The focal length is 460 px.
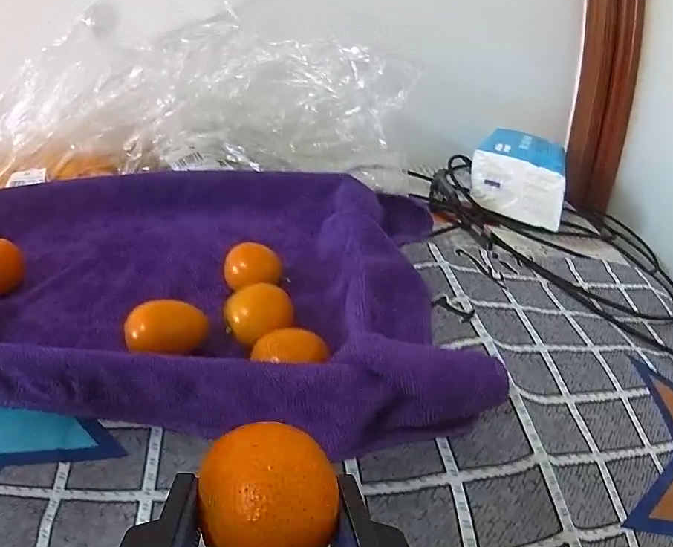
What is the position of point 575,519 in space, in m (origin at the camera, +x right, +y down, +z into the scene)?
(0.105, 0.094, 0.153)

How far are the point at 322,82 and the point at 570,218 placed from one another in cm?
28.6

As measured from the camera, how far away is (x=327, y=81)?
1.253 feet

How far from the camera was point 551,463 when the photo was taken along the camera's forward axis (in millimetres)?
177

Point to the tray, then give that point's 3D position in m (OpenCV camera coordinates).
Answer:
[180, 389], at (-0.064, 0.046, 0.175)

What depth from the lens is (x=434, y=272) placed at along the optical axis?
0.301 m

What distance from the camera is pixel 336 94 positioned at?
1.324 ft

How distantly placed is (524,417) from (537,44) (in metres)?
0.479

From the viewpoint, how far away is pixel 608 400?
220mm

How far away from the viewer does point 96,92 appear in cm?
39.9

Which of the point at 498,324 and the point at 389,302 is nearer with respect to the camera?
the point at 389,302

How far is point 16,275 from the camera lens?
25.3cm

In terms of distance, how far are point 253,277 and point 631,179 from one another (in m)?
0.493

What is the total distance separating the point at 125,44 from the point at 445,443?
44.9 cm

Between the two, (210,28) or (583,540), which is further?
(210,28)

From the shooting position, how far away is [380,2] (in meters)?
0.438

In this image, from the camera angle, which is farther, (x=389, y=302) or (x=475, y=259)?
(x=475, y=259)

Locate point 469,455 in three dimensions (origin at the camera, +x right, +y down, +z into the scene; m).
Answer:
(0.061, 0.076, 0.184)
